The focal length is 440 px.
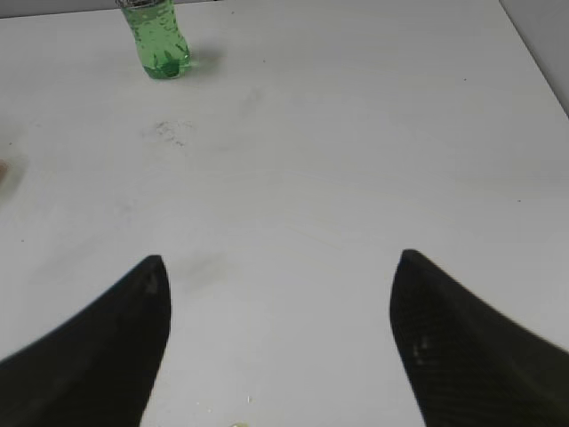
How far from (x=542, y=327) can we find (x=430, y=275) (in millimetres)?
293

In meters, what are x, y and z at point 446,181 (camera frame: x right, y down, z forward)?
(0.154, -0.016, 0.422)

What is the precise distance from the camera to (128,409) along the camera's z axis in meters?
0.091

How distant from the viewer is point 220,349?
341 mm

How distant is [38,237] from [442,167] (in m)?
0.392

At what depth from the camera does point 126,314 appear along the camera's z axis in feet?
0.290

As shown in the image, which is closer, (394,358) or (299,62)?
(394,358)

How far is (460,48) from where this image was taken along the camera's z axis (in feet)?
1.753

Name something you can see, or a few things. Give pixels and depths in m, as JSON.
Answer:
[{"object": "green soda bottle", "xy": [157, 40], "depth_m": 0.500}]

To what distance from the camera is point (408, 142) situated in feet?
1.484

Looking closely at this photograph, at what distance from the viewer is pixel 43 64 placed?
0.568 m

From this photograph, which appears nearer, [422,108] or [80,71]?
[422,108]

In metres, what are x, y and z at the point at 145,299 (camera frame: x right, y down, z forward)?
(-0.032, 0.023, 0.099)

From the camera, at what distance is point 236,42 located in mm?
571

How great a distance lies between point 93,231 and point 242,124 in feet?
0.614

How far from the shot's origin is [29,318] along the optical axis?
365 mm

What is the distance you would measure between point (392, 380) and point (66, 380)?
29.8 centimetres

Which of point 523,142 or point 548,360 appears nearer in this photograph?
point 548,360
